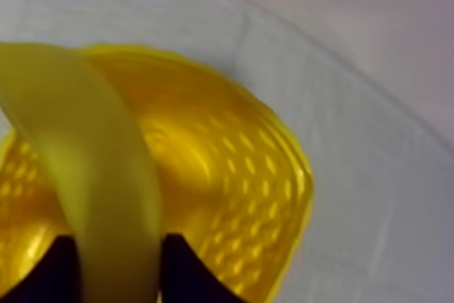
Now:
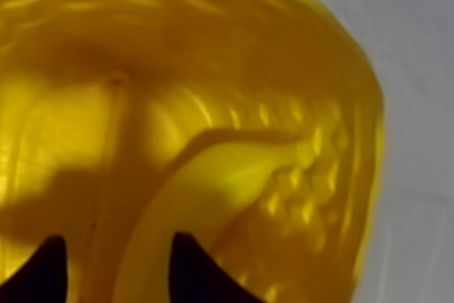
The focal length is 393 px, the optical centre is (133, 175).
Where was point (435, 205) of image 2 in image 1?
[358, 272]
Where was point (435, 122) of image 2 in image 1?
[371, 211]
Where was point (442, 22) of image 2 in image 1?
[397, 139]
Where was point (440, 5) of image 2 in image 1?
[399, 126]
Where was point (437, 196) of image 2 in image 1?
[361, 266]
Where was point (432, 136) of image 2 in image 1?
[366, 221]
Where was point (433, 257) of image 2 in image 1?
out of view
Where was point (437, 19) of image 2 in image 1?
[393, 136]
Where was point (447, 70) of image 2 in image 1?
[391, 175]
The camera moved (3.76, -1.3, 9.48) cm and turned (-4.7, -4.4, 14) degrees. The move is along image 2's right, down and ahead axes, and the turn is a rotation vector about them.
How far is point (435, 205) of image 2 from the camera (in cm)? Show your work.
Same point in image 1: (358, 272)
Lens distortion: too large to triangulate
Estimated depth ≈ 23.1 cm
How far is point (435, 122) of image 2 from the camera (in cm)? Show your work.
Same point in image 1: (371, 211)
Lens distortion: too large to triangulate
Estimated depth ≈ 22.7 cm
